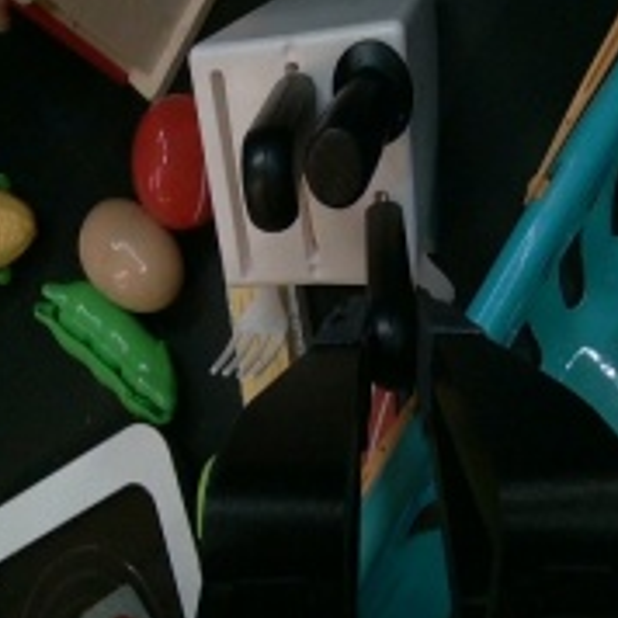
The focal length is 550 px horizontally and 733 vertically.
Which sits closer to the camera, point (487, 189) or point (189, 276), in this frame?
a: point (487, 189)
b: point (189, 276)

a

At what distance from the camera does the red tomato located at (178, 161) appear?
a: 26 cm
b: 6 cm
c: 12 cm

a

Point (22, 414) closer than 48 cm to the lens?
a: No
b: Yes

b

